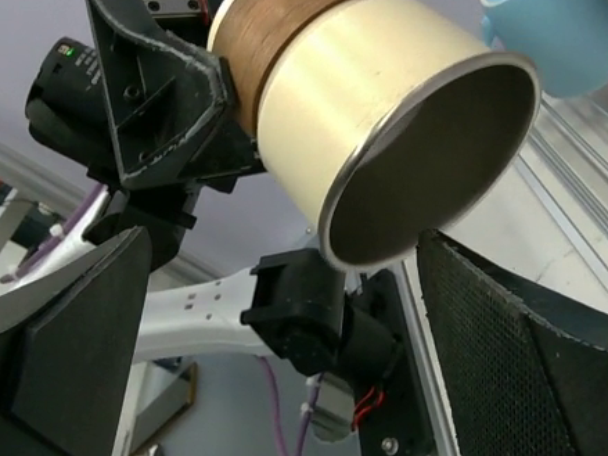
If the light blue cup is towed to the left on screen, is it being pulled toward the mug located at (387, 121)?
yes

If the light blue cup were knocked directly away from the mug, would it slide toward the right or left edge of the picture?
right

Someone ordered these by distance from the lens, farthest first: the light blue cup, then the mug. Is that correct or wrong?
correct

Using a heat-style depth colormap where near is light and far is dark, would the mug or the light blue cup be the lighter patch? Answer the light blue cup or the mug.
the mug

